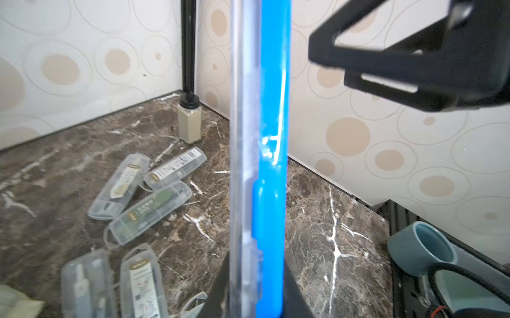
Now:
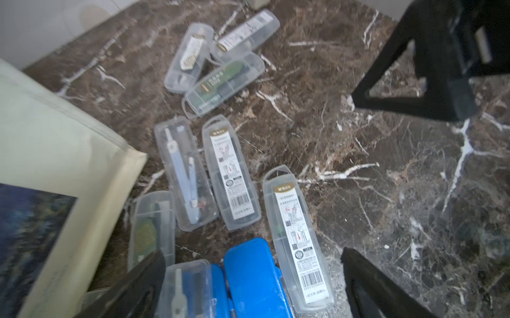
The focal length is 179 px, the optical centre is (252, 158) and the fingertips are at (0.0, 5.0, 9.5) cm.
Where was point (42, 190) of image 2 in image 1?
out of view
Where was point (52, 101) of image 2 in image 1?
out of view
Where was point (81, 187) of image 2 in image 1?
out of view
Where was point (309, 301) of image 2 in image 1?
out of view
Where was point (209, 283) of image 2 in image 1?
out of view
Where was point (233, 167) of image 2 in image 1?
[150, 304]
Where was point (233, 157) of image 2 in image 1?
[151, 292]
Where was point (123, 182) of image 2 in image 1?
out of view
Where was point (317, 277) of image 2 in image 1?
out of view
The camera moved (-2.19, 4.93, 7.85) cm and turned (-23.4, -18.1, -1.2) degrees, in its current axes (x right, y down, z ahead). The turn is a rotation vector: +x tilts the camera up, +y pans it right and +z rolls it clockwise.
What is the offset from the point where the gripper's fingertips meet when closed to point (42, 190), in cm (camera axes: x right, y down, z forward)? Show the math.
Match in image 1: out of view, so can't triangulate
Estimated depth ≈ 13.2 cm
Right of the camera ≈ -15.7 cm
Down from the camera ≈ 2.3 cm
From the fingertips = (right, down, depth) - fingertips = (-15.7, 2.3, 13.2) - (0.0, 5.0, 9.5) = (-15.7, -2.7, 3.7) cm
Between the fingers? no
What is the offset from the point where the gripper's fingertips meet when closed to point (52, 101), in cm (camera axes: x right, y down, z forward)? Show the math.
Match in image 1: out of view, so can't triangulate
Estimated depth ≈ 12.5 cm
Right of the camera ≈ -14.1 cm
Down from the camera ≈ -3.7 cm
From the fingertips = (right, down, depth) - fingertips = (-14.1, -3.7, 12.5) - (0.0, 5.0, 9.5) = (-14.1, -8.7, 3.0) cm
Between the fingers? no
